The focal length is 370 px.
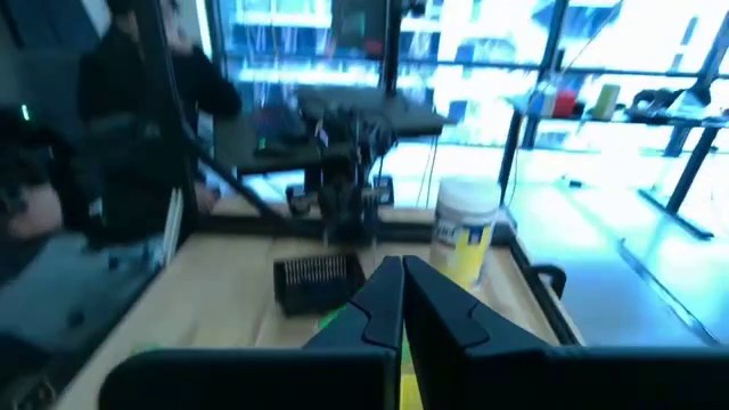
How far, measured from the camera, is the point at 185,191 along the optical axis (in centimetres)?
80.6

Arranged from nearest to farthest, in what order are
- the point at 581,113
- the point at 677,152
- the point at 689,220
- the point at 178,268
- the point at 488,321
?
the point at 488,321, the point at 178,268, the point at 581,113, the point at 689,220, the point at 677,152

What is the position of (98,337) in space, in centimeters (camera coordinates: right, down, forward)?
(-43.5, 20.9, 58.4)

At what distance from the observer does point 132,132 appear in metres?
0.924

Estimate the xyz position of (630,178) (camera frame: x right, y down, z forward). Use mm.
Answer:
(2612, -285, 3707)

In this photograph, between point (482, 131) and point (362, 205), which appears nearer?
point (362, 205)

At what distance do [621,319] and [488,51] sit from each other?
2.559 m

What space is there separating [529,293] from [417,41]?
322.7cm

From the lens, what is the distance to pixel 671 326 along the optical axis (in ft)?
6.566

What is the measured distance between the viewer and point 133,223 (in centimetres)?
87.9

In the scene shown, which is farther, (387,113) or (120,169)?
(387,113)

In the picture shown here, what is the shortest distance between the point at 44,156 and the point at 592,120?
9.411 feet

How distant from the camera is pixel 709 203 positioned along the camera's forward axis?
3.324m

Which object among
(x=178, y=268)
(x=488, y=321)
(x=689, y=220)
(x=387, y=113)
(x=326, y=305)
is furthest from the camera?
(x=689, y=220)

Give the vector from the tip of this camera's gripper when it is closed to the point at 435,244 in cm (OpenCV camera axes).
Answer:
(10.9, 5.2, 58.1)

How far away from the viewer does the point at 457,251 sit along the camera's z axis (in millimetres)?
657

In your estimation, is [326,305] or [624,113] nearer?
[326,305]

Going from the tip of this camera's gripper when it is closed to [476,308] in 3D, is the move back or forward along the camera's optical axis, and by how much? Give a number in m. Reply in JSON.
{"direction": "back", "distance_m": 0.038}

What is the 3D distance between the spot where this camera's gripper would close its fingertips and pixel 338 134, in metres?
0.581

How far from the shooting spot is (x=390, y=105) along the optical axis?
4.857 ft

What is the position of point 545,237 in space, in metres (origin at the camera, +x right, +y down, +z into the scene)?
(1.314, 0.235, 2.797)

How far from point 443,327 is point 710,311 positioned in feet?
9.444

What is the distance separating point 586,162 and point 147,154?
4.028 metres

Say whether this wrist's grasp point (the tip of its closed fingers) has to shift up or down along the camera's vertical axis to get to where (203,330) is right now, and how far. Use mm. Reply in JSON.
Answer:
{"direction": "down", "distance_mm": 188}

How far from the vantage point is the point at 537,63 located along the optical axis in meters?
3.508

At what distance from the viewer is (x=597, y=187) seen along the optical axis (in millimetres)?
3685

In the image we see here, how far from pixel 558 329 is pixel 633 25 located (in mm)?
3913
